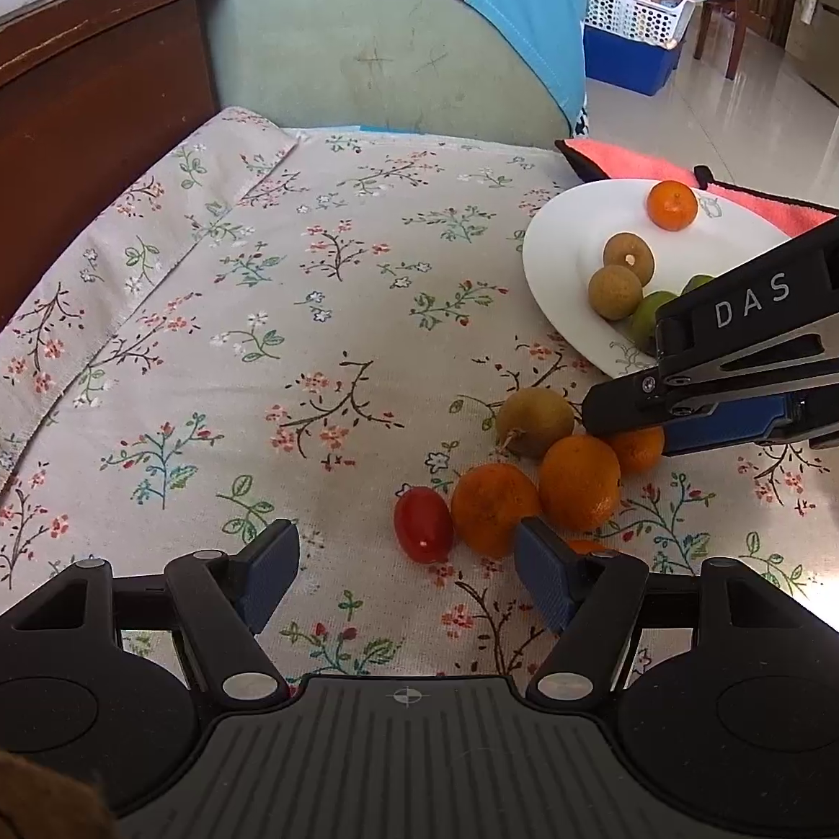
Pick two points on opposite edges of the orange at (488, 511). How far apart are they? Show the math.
Real size ≈ 3.0 cm
Opposite edges: (465, 543), (519, 469)
Size in pixels = √((519 - 465)² + (543 - 469)²) = 92 px
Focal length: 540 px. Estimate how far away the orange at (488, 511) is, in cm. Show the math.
Distance from the camera = focal length · real size / size in pixels = 540 · 3.0 / 92 = 17.6 cm
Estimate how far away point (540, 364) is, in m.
0.24
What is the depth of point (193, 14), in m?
0.32
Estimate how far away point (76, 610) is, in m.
0.08
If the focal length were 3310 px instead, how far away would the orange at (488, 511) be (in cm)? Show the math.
Distance from the camera = focal length · real size / size in pixels = 3310 · 3.0 / 92 = 107.9 cm
